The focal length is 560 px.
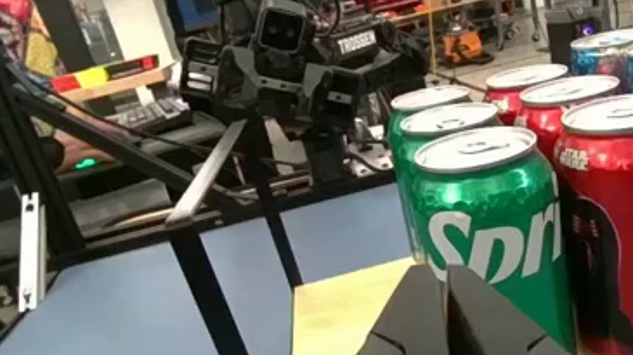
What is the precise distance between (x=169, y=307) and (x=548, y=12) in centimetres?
529.4

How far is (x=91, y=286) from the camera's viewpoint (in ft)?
2.449

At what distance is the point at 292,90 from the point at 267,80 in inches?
1.08

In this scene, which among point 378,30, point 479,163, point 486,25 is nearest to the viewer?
point 479,163

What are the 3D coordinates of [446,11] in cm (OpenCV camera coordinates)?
(117.7, -149.4, 499.1)

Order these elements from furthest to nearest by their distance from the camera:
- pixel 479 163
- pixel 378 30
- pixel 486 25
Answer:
pixel 486 25, pixel 378 30, pixel 479 163

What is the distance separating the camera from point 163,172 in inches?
32.08

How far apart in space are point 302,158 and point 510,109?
603 mm

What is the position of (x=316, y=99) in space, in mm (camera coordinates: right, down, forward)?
(2, -84, 619)

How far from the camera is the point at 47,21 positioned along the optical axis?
5056 millimetres

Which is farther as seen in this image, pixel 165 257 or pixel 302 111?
pixel 165 257

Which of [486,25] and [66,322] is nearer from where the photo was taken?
[66,322]

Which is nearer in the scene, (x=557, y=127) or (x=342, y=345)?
(x=557, y=127)

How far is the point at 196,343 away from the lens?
1.695 feet

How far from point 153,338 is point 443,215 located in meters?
0.395

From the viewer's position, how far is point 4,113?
2.616 ft

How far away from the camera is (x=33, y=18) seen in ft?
16.650

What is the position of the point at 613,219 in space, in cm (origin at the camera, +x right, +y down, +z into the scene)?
(13.7, 1.9, 24.4)

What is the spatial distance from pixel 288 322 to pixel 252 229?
30.3 centimetres

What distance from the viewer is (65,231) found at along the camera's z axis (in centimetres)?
83.6

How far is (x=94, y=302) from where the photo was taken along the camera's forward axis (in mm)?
690

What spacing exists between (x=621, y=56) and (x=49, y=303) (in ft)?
2.264

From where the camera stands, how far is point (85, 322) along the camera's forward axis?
634 mm
